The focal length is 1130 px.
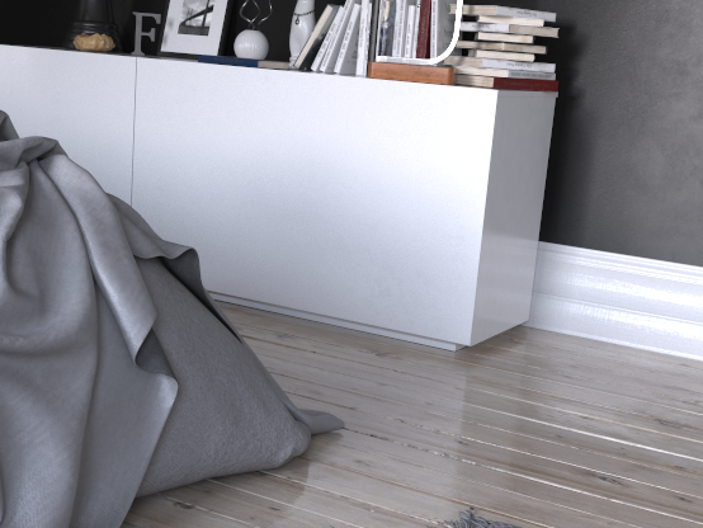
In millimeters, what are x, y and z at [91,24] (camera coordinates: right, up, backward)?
(-1122, 1032, -4889)

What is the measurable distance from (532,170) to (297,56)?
1018 mm

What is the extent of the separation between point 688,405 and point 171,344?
178 centimetres

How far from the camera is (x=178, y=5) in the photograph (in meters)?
4.89

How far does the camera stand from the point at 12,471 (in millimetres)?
1981

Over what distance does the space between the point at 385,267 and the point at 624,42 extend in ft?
3.85

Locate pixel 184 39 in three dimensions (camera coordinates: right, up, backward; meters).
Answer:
(-0.72, 0.96, -4.85)

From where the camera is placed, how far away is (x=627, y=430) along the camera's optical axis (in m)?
3.15

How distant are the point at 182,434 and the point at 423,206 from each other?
1625 millimetres

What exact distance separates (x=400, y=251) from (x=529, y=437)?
1.01m

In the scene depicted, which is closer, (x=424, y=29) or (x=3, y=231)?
(x=3, y=231)

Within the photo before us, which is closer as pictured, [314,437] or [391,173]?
[314,437]

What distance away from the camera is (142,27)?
16.7 feet

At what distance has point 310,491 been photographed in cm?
251

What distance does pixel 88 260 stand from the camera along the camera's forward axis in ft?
7.36

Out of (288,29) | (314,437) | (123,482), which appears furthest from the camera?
(288,29)

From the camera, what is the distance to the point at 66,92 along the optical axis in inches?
177

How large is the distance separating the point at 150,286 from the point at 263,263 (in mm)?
1693

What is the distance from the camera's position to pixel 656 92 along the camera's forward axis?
400 cm

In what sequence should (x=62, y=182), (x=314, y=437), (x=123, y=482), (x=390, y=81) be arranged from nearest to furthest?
(x=123, y=482), (x=62, y=182), (x=314, y=437), (x=390, y=81)

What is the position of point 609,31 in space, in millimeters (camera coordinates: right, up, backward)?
(915, 824, -4060)

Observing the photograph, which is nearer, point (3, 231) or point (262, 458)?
point (3, 231)

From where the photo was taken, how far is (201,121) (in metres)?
4.18
